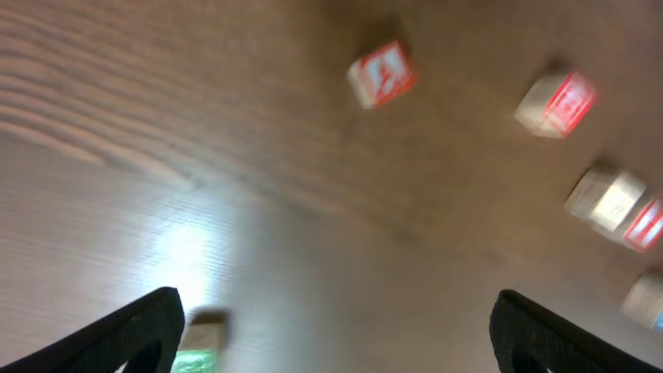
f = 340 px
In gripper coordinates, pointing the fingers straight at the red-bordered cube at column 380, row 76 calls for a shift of 3 centimeters right and 4 centimeters up.
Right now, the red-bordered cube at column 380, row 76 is 16 centimeters from the gripper tips.
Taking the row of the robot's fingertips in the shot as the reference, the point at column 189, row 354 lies below it.
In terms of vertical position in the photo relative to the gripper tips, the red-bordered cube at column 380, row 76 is further up.
